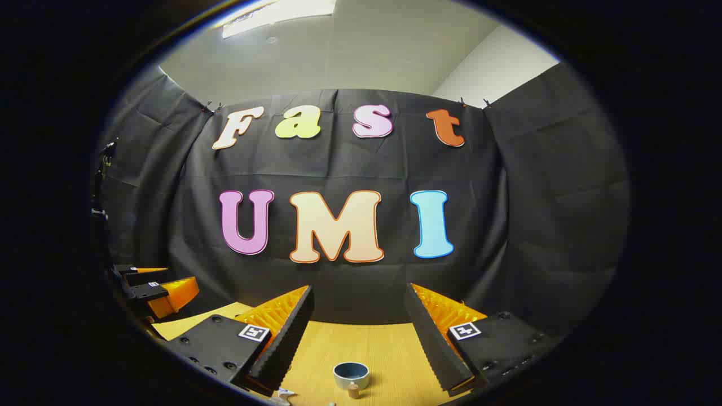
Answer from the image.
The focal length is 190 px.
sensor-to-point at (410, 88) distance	1661 millimeters
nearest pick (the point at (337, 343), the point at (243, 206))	the point at (337, 343)
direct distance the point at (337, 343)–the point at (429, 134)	1168 millimeters
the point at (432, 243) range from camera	666 millimeters
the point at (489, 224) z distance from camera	702 millimeters
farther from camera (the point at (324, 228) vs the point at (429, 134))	the point at (429, 134)
